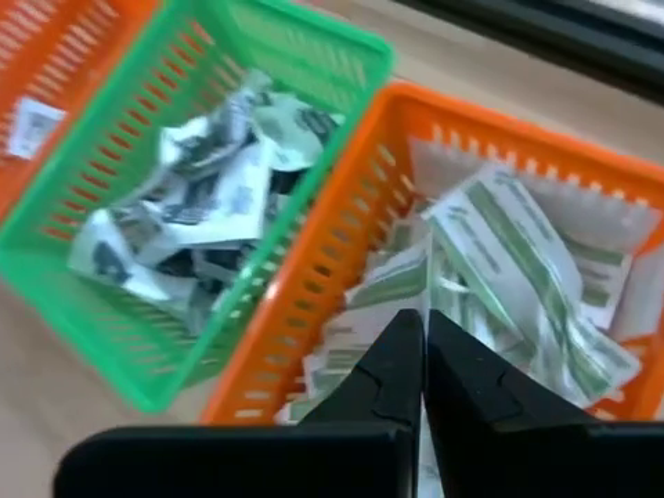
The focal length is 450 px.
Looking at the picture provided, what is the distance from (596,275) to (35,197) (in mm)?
223

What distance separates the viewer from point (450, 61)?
0.683 ft

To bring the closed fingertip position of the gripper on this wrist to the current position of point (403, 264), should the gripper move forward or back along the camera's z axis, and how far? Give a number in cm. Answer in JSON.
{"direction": "forward", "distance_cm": 4.9}

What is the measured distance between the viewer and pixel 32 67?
0.273 m

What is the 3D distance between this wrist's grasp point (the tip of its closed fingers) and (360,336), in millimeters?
47

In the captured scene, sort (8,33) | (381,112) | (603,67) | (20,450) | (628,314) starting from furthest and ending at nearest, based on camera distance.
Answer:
(8,33) > (20,450) > (603,67) > (381,112) > (628,314)

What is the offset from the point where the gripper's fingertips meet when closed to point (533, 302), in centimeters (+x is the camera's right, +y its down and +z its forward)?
(4.1, -0.2, 2.8)

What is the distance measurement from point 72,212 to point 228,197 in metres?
0.082

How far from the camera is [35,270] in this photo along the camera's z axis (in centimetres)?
19.7

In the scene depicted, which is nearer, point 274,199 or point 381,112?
point 381,112

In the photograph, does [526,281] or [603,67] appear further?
[603,67]

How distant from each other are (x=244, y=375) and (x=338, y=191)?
0.068 meters

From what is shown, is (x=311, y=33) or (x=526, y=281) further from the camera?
(x=311, y=33)

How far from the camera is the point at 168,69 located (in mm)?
213

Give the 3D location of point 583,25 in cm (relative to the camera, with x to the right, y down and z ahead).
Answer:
(10.5, -9.3, 17.5)

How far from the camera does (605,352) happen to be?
12.1cm

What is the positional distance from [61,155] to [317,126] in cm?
10.8

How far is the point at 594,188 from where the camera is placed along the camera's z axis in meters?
0.130

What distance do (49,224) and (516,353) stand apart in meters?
0.199

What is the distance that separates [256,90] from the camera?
208 mm

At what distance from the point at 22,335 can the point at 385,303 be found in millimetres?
215

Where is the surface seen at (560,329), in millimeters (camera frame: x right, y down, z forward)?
(70, 25, 130)

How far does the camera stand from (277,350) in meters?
0.156

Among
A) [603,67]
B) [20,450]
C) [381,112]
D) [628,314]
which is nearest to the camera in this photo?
[628,314]

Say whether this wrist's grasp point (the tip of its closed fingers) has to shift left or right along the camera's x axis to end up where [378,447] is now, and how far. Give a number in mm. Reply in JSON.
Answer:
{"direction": "left", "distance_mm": 19}

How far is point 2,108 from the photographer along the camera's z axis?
0.895ft

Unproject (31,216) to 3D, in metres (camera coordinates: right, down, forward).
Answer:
(-0.125, -0.014, 0.201)
